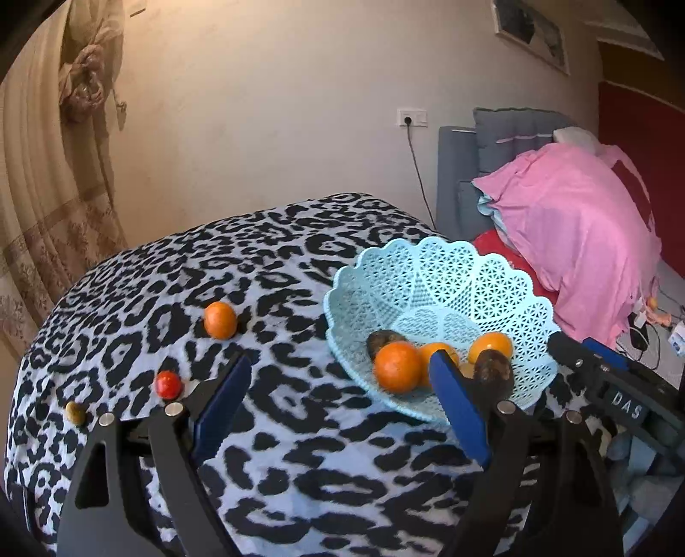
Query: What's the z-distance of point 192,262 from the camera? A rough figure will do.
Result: Approx. 0.39m
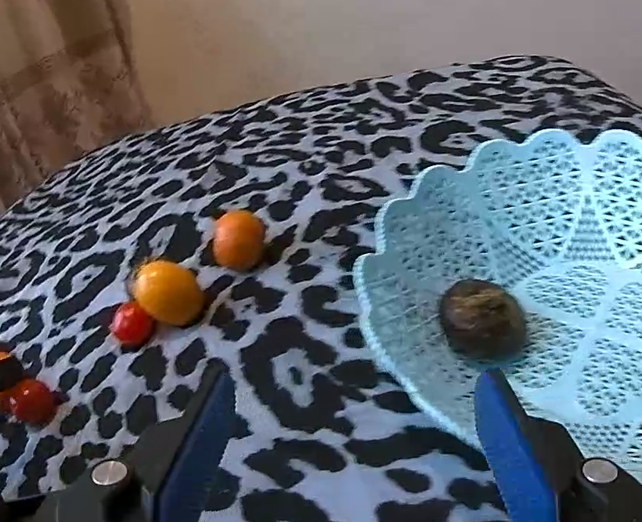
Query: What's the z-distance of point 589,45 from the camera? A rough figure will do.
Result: Approx. 1.02m
